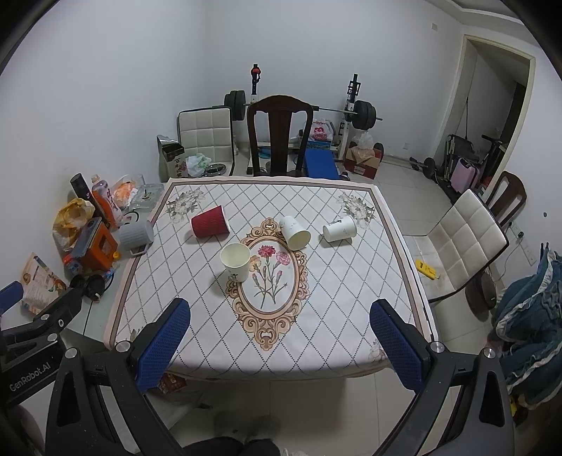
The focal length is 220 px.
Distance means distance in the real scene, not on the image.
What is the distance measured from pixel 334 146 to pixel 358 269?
2060mm

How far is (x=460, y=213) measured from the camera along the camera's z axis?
2.814ft

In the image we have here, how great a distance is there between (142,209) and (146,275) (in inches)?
12.89

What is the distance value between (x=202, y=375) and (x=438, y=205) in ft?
8.966

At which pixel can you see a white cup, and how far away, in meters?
[294,232], 0.589 meters

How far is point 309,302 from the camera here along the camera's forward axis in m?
0.528

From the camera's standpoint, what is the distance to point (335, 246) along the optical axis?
0.649 meters

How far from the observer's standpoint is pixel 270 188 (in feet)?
2.683

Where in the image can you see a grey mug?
(136,236)

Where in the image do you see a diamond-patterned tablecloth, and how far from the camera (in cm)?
[315, 298], 53.5 cm

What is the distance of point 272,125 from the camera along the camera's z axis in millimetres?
1253

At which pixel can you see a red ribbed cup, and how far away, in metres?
(210, 221), 0.603 metres

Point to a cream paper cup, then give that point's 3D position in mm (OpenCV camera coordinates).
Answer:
[235, 262], at (-105, 59, 506)

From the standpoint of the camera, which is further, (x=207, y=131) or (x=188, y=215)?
(x=207, y=131)

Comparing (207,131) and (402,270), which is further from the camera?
(207,131)

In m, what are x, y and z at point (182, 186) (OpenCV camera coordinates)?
(-0.400, -0.215, 0.816)

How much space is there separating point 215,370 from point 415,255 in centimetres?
108.9

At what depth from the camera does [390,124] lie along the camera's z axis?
2193 mm

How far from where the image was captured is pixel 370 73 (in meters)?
1.710

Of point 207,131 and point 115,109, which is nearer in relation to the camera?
point 115,109

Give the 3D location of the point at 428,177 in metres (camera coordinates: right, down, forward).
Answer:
(2.093, -0.856, 2.438)

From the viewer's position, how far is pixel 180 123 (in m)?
1.296
